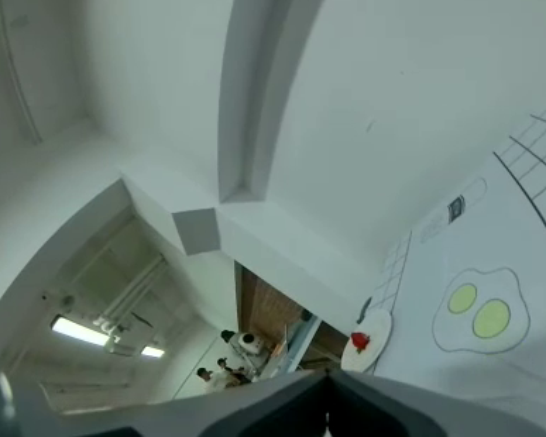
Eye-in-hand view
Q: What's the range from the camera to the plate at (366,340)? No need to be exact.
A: Approximately 0.35 m.
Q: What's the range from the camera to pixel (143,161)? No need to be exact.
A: Approximately 1.20 m.
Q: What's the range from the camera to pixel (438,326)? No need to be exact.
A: Approximately 0.20 m.
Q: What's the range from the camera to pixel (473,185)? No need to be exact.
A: Approximately 0.32 m.
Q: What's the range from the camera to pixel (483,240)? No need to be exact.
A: Approximately 0.21 m.
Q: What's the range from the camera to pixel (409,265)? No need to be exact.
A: Approximately 0.40 m.
